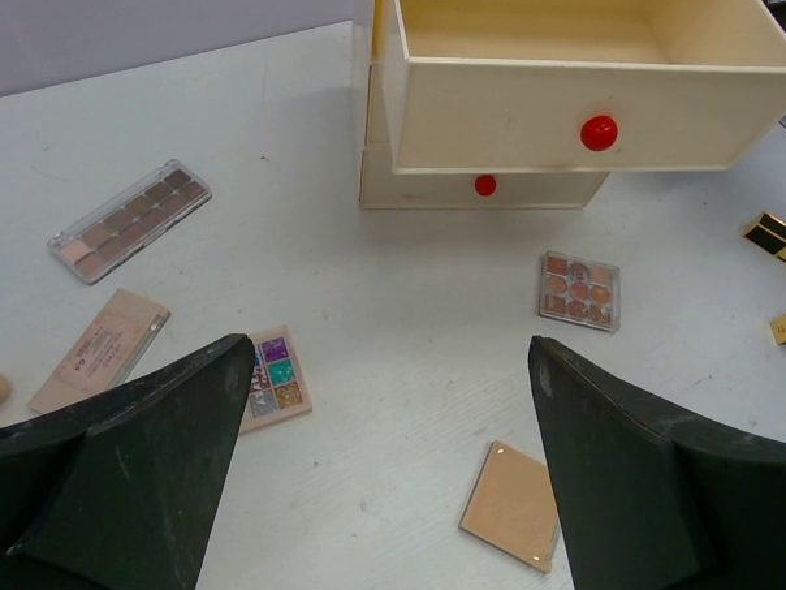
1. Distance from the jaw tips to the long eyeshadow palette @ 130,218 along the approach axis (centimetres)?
24.4
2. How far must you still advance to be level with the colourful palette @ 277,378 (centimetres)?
11.4
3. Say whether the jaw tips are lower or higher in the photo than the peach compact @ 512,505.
Higher
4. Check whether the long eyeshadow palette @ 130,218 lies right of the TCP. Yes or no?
No
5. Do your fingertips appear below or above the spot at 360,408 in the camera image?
Above
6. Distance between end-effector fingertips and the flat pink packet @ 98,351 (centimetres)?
32.0
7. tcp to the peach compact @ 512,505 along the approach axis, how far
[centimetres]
3.0
